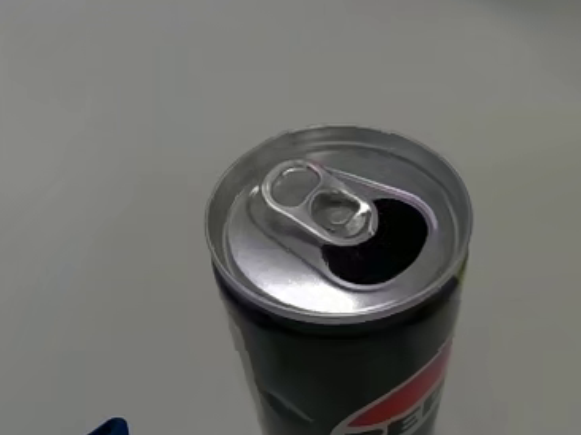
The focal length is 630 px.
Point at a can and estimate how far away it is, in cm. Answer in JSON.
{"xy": [340, 286], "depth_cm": 11.2}
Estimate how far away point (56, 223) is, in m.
0.25
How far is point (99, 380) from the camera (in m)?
0.20
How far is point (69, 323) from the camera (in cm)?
22.0
